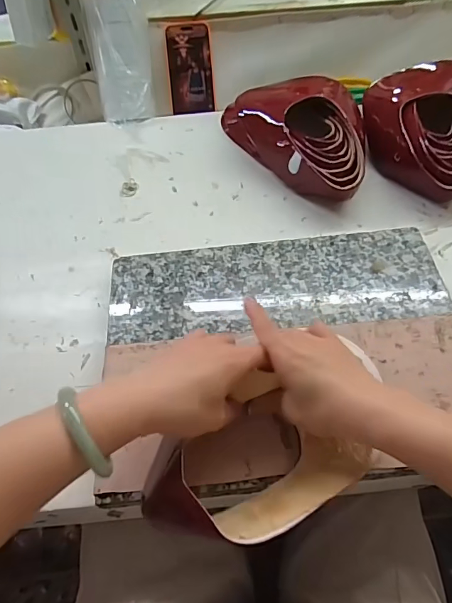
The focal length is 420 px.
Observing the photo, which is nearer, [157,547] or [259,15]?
[157,547]

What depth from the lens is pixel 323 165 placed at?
0.546 m

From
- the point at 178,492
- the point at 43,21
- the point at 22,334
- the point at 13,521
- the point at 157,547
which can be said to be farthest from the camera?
the point at 43,21

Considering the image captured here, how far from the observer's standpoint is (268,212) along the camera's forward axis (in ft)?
1.926

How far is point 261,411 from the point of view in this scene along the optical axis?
396 millimetres

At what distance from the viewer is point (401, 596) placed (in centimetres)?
40.8

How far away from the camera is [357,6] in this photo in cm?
72.2

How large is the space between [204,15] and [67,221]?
446 millimetres

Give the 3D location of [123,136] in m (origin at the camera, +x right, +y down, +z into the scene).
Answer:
(-0.170, -0.273, 0.699)

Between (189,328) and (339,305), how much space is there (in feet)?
0.547

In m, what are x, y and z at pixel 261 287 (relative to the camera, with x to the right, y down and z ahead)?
(0.041, -0.016, 0.485)

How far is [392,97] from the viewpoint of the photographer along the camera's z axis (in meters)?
0.602

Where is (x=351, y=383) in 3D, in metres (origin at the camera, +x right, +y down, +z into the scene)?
(0.097, 0.064, 0.327)

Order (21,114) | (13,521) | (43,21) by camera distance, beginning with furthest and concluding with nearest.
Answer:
(21,114)
(43,21)
(13,521)

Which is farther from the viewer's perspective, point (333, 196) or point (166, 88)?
point (166, 88)

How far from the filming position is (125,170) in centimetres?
65.5

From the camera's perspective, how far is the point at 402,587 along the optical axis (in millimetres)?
411

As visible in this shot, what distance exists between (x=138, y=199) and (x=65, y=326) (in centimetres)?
22.1

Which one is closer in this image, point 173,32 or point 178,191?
point 178,191

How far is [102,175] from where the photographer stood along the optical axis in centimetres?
64.8

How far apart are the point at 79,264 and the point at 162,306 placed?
0.502 ft

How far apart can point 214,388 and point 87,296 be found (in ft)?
0.896

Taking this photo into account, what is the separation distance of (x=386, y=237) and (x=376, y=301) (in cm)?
9.9
